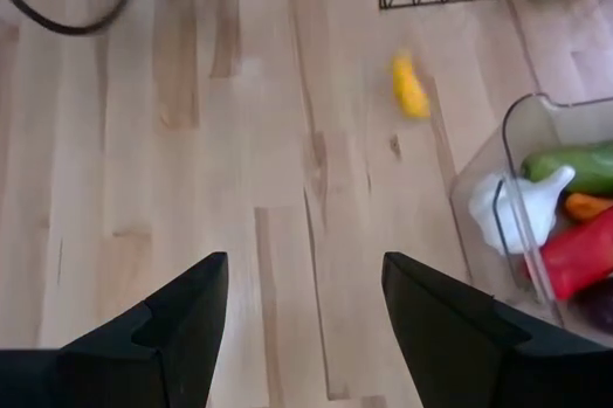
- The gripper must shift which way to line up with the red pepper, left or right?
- Right.
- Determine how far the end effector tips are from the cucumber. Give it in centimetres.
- 29.5 cm.
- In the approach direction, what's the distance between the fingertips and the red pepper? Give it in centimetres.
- 13.9 cm along the approach axis.
